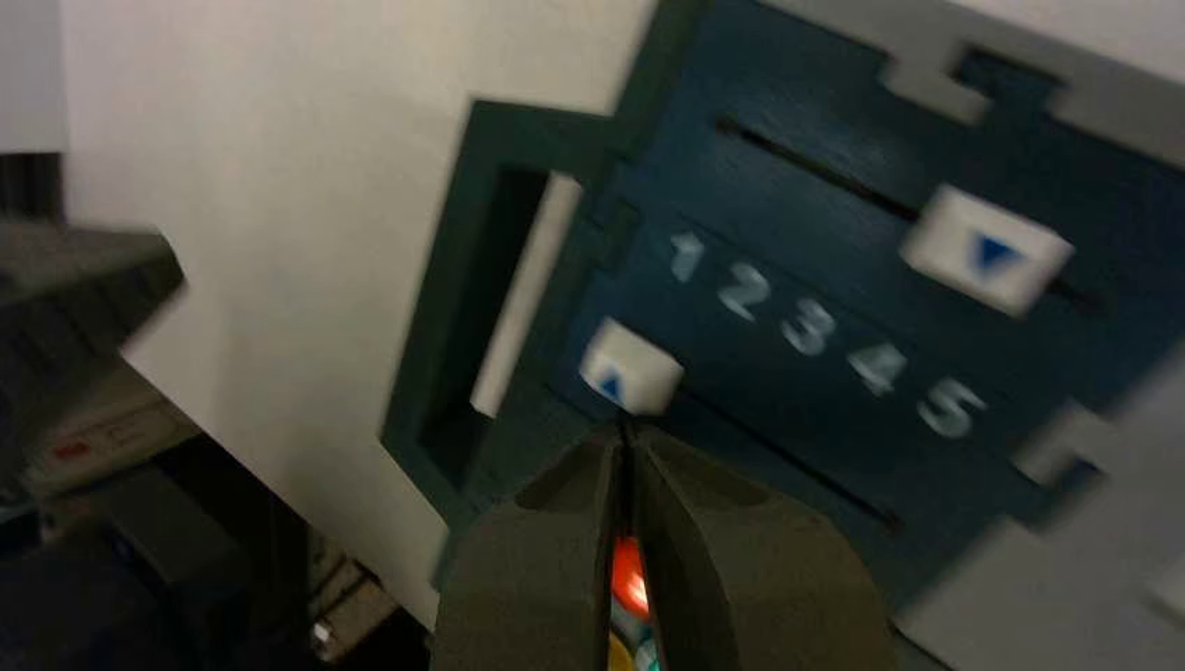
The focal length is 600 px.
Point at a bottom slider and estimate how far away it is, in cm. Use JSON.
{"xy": [629, 366], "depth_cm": 13.3}
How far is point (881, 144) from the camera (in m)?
0.106
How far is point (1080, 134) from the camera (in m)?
0.093
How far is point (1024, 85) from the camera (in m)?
0.095
